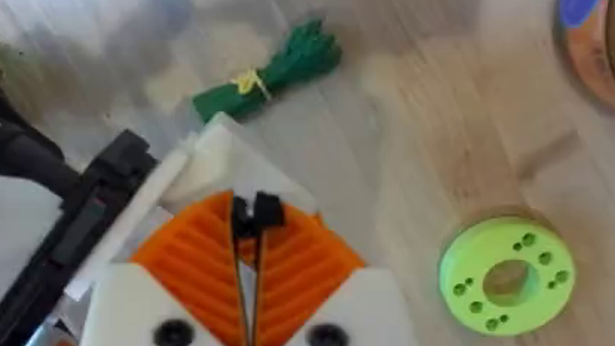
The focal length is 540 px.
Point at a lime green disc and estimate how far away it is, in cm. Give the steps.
Pixel: (508, 271)
Edges: (448, 305), (566, 246)
Span in the image = √((566 - 448)² + (305 - 246)²) = 132 px
True span ≈ 8.8 cm
Distance from the camera = focal length × true span / span in the image = 540 × 8.8 / 132 = 36.0 cm
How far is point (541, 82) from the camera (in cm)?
36.0
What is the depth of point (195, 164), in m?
0.20
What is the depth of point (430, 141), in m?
0.38
